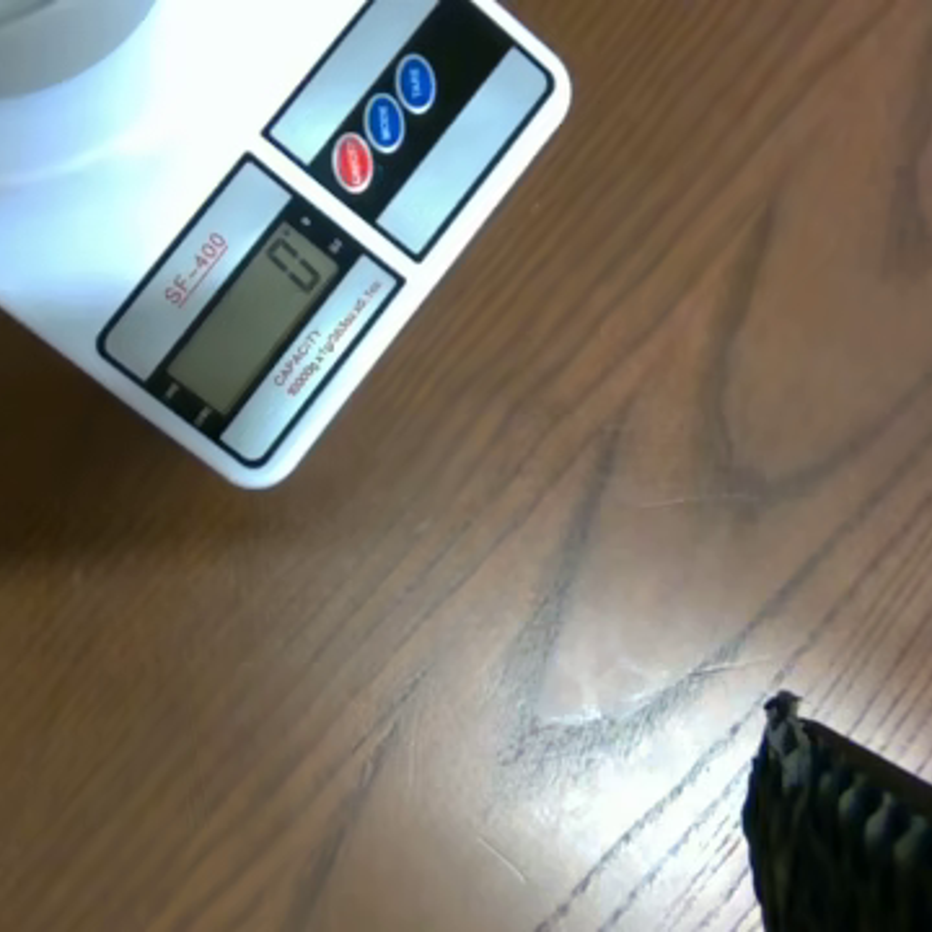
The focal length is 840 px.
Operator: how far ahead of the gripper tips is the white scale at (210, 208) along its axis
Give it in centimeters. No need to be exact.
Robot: That'd be 16 centimeters.
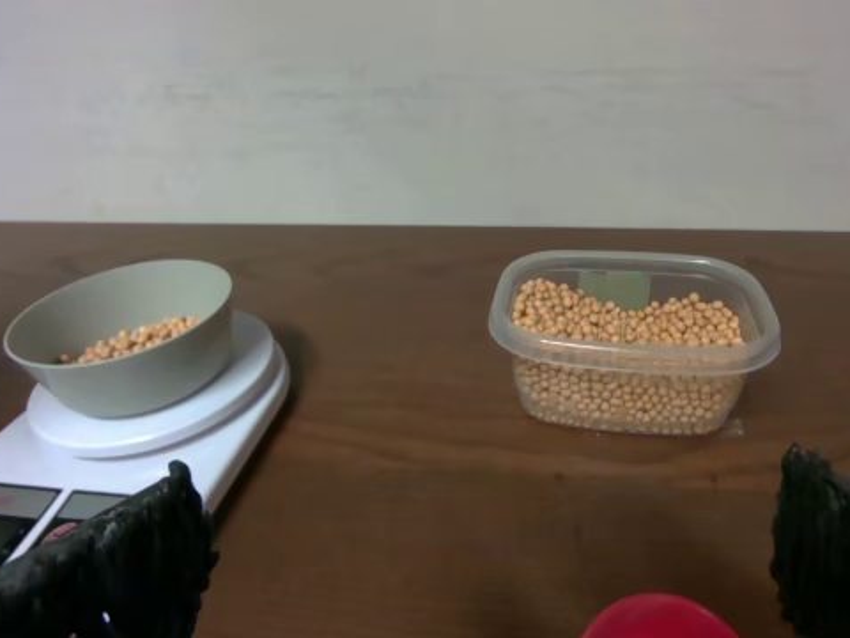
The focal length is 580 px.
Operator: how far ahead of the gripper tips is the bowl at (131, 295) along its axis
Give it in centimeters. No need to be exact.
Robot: That'd be 27 centimeters.
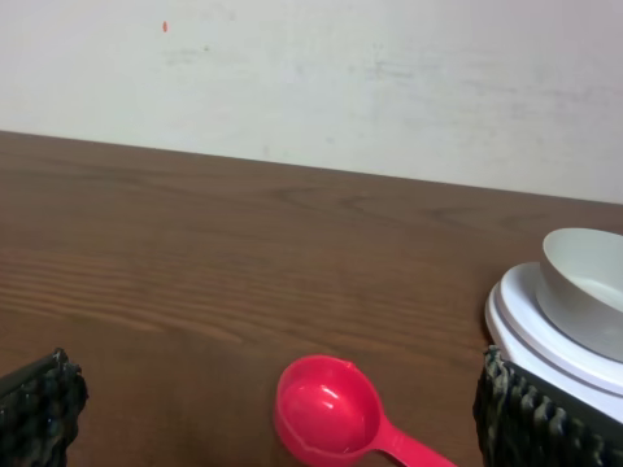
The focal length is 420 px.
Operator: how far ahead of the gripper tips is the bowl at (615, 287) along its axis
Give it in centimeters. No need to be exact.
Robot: That'd be 22 centimeters.
